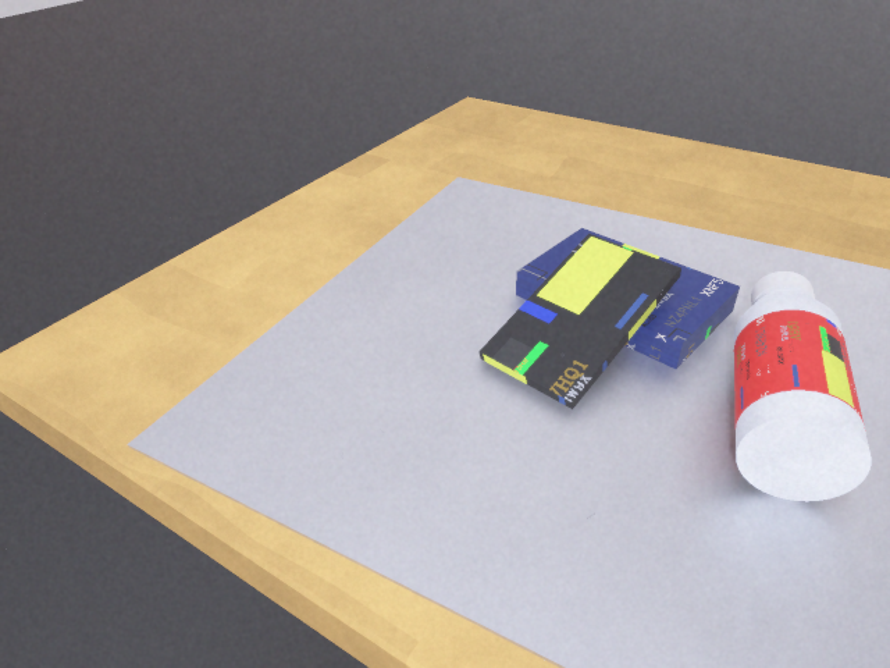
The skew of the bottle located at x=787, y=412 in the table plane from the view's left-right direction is 72 deg.
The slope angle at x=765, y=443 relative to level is 90 deg.
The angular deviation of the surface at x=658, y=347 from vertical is 0 deg.
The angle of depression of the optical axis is 38 deg.
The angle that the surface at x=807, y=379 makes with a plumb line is 84 deg.
